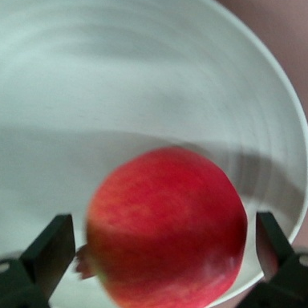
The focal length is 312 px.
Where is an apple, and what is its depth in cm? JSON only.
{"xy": [167, 228], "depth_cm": 12.5}
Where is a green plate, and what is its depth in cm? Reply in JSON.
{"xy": [23, 67], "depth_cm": 16.3}
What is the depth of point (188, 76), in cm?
16.1
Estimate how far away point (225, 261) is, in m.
0.13
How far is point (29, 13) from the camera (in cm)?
14.9
